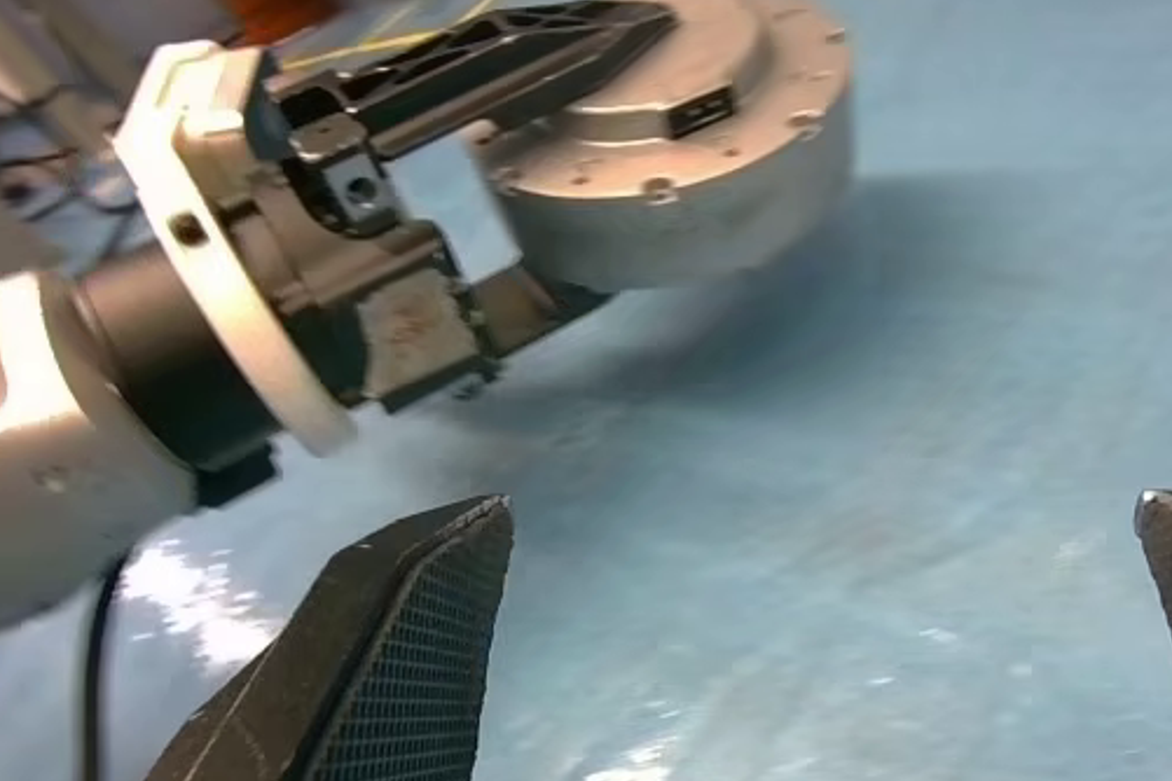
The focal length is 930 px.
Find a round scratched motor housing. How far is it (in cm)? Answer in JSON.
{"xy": [702, 162], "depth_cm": 18.7}
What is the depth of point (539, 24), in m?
0.197
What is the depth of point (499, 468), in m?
0.255
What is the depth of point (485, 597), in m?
0.094
